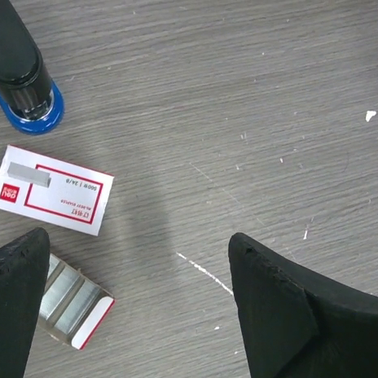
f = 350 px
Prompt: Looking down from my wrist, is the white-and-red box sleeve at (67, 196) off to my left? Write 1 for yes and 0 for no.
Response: 1

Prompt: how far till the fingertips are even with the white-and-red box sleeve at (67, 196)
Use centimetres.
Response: About 5.8 cm

